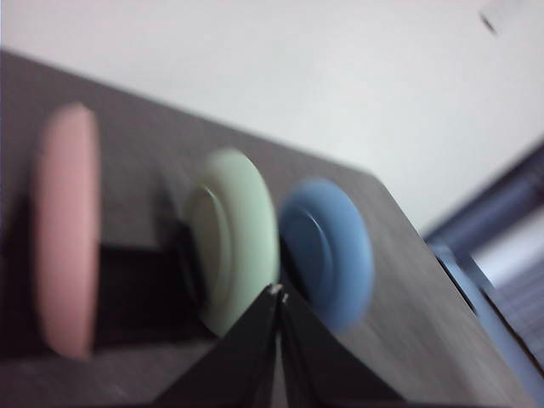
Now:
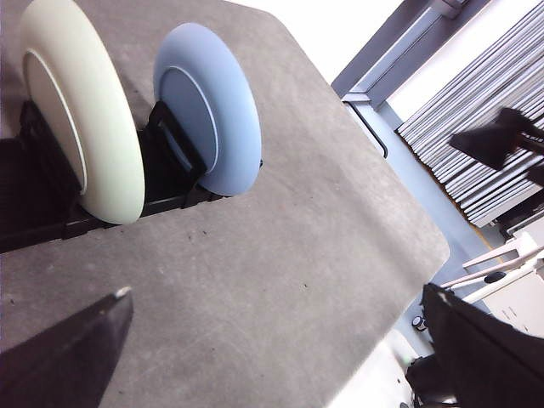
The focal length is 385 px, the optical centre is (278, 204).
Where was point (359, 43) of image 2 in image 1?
[452, 205]
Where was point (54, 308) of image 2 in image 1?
out of view
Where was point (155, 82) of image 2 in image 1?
[279, 220]
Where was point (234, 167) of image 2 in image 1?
[340, 305]
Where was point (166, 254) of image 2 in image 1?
hidden
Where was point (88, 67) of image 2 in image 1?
[253, 208]
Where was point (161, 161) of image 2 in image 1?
hidden
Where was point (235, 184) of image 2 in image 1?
[336, 322]
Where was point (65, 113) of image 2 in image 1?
[223, 239]
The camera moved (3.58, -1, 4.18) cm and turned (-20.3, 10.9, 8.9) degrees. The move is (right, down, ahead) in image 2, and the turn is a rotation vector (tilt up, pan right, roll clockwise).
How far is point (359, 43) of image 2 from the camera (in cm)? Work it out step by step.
In image 1: (452, 205)
Lens distortion: small
With the camera's turn undone = (452, 205) rotated by (20.3, -10.9, -8.9) degrees = (366, 45)
Disparity in x = 366 - 359 = 7 px, too small to triangulate
Depth ≈ 160.8 cm
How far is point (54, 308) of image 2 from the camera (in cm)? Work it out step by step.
In image 1: out of view, so can't triangulate
Depth ≈ 34.1 cm
